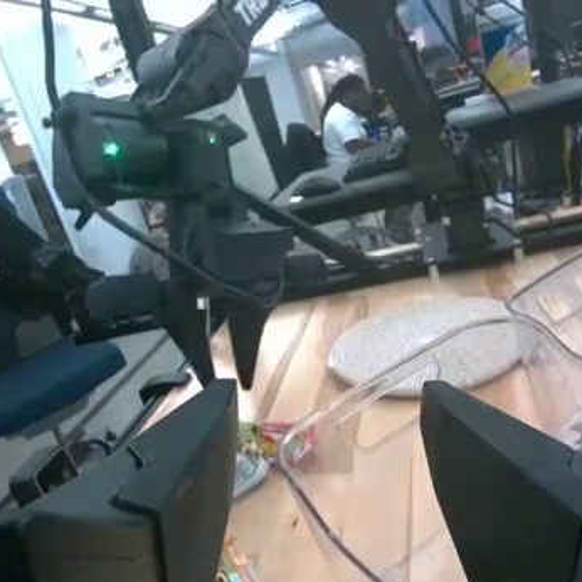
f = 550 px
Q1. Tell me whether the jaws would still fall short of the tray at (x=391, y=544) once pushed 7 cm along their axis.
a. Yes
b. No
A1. a

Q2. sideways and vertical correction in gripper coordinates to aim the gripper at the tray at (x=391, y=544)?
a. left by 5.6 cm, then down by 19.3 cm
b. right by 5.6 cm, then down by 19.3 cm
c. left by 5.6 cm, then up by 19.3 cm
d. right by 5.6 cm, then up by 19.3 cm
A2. b

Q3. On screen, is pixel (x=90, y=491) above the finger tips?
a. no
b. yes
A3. a

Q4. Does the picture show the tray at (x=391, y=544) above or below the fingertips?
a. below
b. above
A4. a

